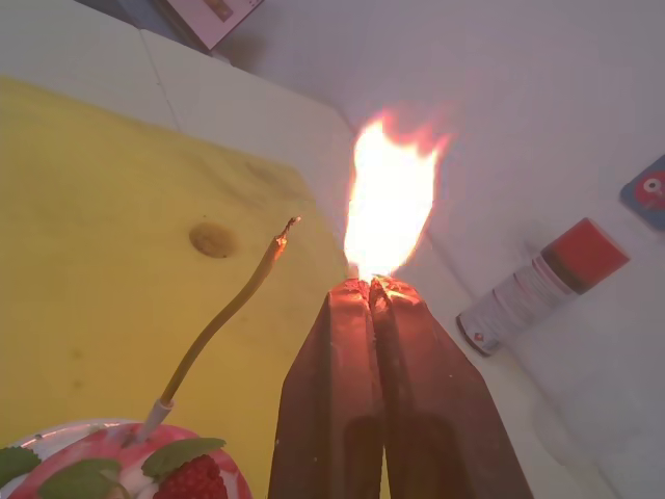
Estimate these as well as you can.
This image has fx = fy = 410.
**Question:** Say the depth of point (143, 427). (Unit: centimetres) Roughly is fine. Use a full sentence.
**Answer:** Seen from the camera, point (143, 427) lies at a depth of 14 cm.

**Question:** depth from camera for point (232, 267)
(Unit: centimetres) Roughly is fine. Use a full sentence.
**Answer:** The camera sees point (232, 267) at a depth of 32 cm.

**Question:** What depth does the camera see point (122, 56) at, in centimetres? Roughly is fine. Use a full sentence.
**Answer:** The z-distance from the camera to point (122, 56) is 47 cm.

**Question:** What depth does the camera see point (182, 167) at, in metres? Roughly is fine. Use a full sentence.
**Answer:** From the lens, point (182, 167) is about 0.37 m away.

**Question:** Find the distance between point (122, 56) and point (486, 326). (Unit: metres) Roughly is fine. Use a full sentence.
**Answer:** The Euclidean distance from point (122, 56) to point (486, 326) measures 0.53 m.

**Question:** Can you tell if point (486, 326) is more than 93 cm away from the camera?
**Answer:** No

